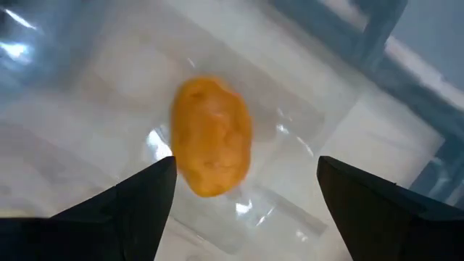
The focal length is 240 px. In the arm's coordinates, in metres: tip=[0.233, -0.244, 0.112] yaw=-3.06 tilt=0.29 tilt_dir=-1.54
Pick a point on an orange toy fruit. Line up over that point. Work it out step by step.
Orange toy fruit: at (212, 131)
Going straight down, the gripper lands at: (244, 148)
Gap right in the image ≈ -0.023 m
Gap up in the image ≈ 0.013 m
Image right, in the arm's axes = (cos(yaw), sin(yaw)) = (cos(-3.06), sin(-3.06)) = (-0.997, -0.082)
Image up, in the arm's axes = (-sin(yaw), cos(yaw)) = (0.082, -0.997)
Move = gap right × image right + gap up × image up = -0.023 × (-0.997, -0.082) + 0.013 × (0.082, -0.997) = (0.024, -0.011) m
Target = tip + move = (0.233, -0.244) + (0.024, -0.011) = (0.257, -0.255) m
Distance to move = √(0.024² + (-0.011)²) = 0.026 m
Already lined up (within 0.02 m)? 0.026 ≥ 0.02, so no
